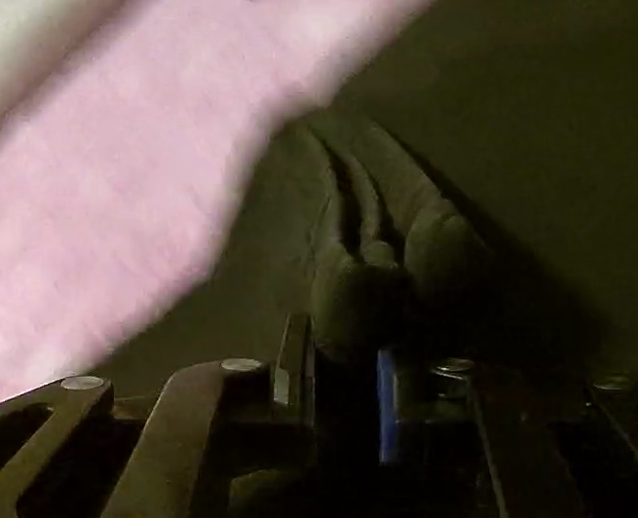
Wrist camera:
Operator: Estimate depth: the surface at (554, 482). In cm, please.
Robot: Around 7.0 cm.
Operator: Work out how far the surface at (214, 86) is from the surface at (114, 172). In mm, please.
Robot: My estimate is 111 mm.
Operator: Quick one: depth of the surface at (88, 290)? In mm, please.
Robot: That's 450 mm.
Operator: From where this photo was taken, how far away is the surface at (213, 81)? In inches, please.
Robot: Roughly 20.2 in.
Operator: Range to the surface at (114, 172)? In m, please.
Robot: Roughly 0.547 m.
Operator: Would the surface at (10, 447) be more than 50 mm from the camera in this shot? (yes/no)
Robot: Yes
